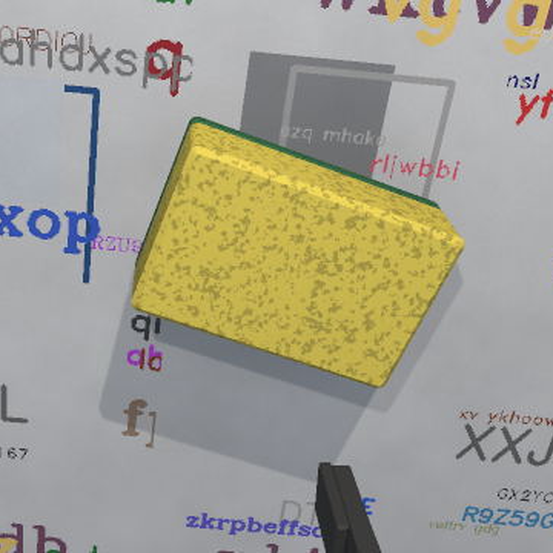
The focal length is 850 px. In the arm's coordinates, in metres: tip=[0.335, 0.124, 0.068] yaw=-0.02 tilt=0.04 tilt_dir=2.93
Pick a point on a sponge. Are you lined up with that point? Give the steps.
Sponge: pixel (292, 255)
Going straight down, the gripper lands at: (138, 204)
Error right in the picture ≈ 0.047 m
Error up in the picture ≈ -0.004 m
Picture right, in the arm's axes = (cos(yaw), sin(yaw)) = (cos(-0.02), sin(-0.02)) = (1.000, -0.020)
Picture up, in the arm's axes = (-sin(yaw), cos(yaw)) = (0.020, 1.000)
Move = error right × picture right + error up × picture up = 0.047 × (1.000, -0.020) + (-0.004) × (0.020, 1.000) = (0.047, -0.005) m
Goal = tip + move = (0.335, 0.124) + (0.047, -0.005) = (0.382, 0.119) m
Distance to move = √(0.047² + (-0.005)²) = 0.047 m
Lined up (within 0.02 m)? 0.047 ≥ 0.02, so no
